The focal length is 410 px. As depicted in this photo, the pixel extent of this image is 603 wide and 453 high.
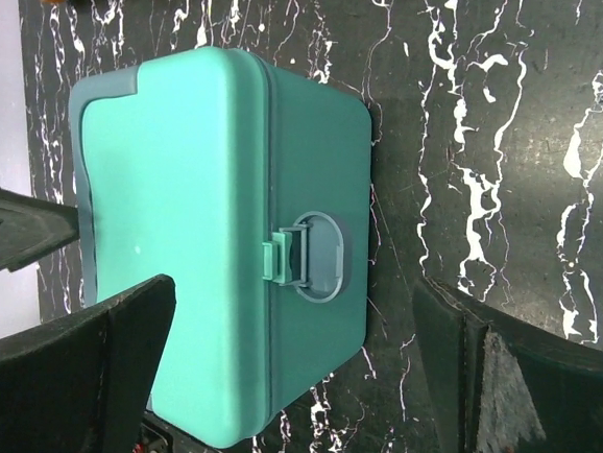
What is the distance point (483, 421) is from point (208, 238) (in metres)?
0.150

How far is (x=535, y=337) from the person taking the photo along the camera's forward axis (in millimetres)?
83

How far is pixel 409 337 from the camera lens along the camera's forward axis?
0.310 metres

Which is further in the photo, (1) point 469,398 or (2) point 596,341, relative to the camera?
(2) point 596,341

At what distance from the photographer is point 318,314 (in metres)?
0.265

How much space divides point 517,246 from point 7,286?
2.565 ft

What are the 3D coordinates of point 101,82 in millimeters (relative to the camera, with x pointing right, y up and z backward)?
(-119, 85, -248)

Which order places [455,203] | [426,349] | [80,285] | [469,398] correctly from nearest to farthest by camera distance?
[469,398]
[426,349]
[455,203]
[80,285]

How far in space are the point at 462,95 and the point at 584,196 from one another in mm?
98

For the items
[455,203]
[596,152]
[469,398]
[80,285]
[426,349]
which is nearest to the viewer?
[469,398]

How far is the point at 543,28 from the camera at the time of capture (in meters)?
0.240

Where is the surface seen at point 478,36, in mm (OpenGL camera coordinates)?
(114, 123, -262)

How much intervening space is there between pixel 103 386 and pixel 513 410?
89 millimetres

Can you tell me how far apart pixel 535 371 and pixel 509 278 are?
21.8 centimetres

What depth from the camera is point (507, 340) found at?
8.2cm

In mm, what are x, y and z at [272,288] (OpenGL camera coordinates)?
(-15, -33, -222)

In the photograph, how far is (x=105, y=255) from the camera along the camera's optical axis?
26.4 cm

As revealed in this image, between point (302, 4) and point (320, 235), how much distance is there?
22.3 cm

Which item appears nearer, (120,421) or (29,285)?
(120,421)

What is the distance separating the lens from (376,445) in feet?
1.101

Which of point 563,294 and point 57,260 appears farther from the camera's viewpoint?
point 57,260

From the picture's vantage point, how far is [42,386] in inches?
2.91

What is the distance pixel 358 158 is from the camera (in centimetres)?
29.5
